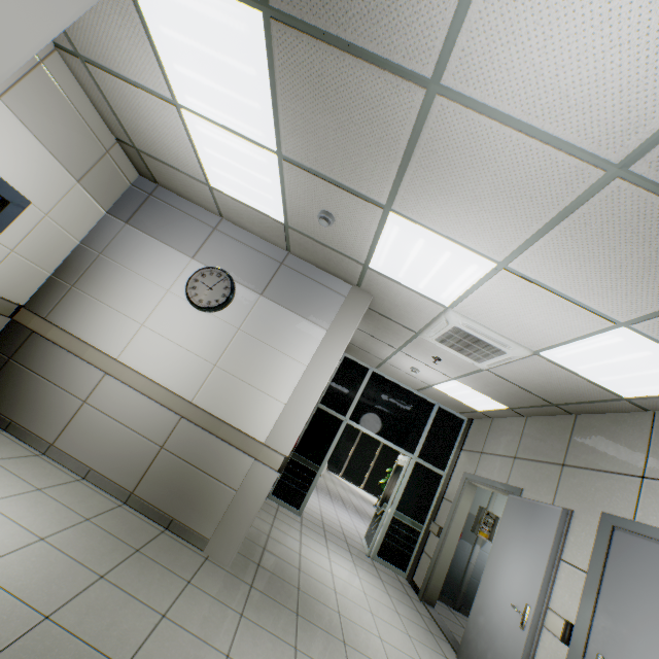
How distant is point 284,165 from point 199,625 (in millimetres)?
3540

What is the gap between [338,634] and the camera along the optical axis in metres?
3.13

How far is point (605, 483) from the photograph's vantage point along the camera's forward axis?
342cm

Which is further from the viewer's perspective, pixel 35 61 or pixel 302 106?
pixel 35 61

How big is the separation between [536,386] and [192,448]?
415 centimetres

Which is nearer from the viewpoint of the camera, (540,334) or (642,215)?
(642,215)

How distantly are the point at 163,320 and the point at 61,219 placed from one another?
1.58 metres

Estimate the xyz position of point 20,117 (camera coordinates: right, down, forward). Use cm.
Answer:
(-277, -190, 295)

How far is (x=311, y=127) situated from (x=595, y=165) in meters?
1.71

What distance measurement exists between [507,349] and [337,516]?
262 inches

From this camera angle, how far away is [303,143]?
2.48 meters

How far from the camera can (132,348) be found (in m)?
3.78

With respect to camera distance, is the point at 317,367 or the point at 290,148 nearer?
the point at 290,148

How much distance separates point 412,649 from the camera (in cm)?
365

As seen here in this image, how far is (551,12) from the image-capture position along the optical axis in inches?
49.8

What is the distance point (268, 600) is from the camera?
305 cm

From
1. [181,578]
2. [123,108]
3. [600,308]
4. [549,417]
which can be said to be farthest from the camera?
[549,417]

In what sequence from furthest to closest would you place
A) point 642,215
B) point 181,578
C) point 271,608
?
point 271,608 → point 181,578 → point 642,215

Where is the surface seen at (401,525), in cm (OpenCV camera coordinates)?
(140, 384, 645)

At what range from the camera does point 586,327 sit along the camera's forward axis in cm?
273

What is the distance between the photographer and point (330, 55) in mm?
1813

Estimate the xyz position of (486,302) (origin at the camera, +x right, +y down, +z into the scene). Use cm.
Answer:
(148, -26, 310)

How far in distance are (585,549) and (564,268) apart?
2.93m
